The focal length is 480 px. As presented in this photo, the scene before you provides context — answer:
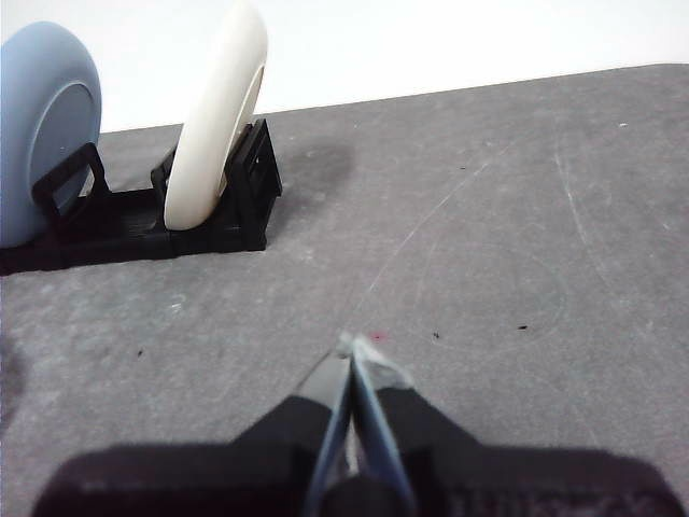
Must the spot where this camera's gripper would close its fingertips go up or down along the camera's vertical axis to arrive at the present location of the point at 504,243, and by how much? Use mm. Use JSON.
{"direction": "up", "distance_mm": 36}

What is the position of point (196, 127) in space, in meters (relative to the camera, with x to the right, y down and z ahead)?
(-0.105, -0.087, 0.326)

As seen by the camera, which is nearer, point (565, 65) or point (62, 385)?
point (62, 385)

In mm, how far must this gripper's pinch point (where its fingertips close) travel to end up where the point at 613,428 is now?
172

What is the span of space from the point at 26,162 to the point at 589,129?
21.20 inches

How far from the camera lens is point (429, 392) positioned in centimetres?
26.8

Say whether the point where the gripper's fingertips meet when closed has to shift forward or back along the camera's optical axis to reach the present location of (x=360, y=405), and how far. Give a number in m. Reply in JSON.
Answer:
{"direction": "back", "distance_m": 0.026}

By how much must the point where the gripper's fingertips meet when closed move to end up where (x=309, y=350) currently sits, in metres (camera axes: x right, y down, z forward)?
(-0.027, 0.033, 0.174)

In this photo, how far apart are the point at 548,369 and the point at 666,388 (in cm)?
5.7

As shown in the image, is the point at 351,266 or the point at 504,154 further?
the point at 504,154

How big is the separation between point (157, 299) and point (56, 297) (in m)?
0.092

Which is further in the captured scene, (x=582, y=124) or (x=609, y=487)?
(x=582, y=124)

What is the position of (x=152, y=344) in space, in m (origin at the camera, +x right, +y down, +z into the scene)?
(-0.136, 0.059, 0.331)

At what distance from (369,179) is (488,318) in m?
0.243

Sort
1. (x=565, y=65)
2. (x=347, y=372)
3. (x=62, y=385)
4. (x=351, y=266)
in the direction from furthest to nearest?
(x=565, y=65) → (x=351, y=266) → (x=62, y=385) → (x=347, y=372)

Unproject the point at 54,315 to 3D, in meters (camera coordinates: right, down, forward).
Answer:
(-0.230, 0.045, 0.375)

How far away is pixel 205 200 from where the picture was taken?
372mm

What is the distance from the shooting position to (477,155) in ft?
1.706

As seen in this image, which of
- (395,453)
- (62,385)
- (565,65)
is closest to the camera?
(395,453)

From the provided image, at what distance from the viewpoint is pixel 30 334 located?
1.173ft

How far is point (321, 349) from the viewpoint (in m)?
0.307

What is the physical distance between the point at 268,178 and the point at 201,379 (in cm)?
23.0

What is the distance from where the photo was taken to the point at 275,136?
66.0 centimetres

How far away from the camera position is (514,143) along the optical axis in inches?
21.04

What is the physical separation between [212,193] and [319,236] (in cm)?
9.8

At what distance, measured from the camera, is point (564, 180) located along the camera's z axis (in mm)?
448

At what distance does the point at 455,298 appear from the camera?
0.330 meters
